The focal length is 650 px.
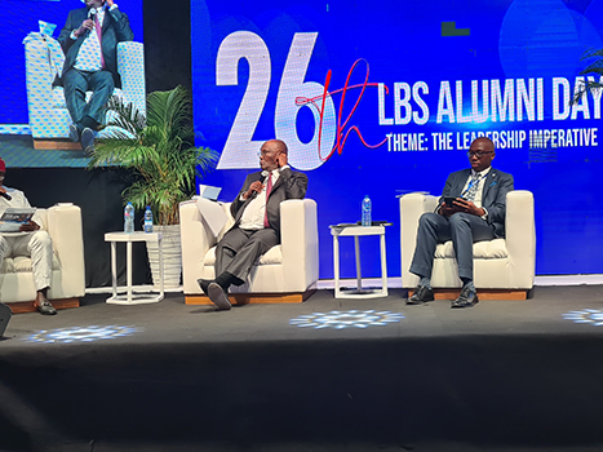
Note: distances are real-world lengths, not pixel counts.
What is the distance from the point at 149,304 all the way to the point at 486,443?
2648 mm

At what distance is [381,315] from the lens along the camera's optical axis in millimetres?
3673

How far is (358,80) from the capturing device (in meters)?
5.70

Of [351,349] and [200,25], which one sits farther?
[200,25]

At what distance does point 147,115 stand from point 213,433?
3496 mm

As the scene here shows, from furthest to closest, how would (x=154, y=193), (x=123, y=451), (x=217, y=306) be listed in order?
(x=154, y=193) > (x=217, y=306) > (x=123, y=451)

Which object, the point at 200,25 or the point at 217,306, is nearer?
the point at 217,306

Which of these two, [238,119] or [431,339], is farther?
[238,119]

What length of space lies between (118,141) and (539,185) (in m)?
3.58

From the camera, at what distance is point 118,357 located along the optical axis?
2933mm

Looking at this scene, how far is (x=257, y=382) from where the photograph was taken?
2.84m

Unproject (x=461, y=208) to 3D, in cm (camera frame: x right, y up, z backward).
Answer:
(105, 11, -431)

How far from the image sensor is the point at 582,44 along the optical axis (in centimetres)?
563

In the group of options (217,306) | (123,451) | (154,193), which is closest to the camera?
(123,451)

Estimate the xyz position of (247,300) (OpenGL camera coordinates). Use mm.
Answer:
(-374, -510, -4465)

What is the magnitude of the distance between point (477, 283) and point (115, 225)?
3153 mm

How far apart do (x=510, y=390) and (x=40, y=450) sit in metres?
2.00

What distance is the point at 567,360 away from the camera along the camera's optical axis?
2824mm

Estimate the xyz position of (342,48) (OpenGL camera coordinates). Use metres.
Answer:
(0.36, 1.55, -5.70)

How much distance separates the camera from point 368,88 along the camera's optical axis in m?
5.70

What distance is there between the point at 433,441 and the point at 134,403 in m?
1.28

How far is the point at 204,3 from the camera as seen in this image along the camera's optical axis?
572 cm

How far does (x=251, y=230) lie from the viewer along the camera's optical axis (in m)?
4.65
